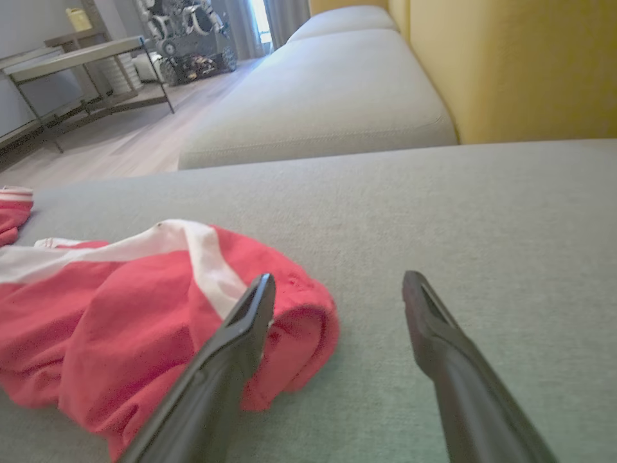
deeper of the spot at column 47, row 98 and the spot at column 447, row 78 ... the spot at column 47, row 98
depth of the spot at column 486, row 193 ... 282 millimetres
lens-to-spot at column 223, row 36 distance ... 3125 millimetres
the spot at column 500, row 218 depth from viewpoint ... 250 millimetres
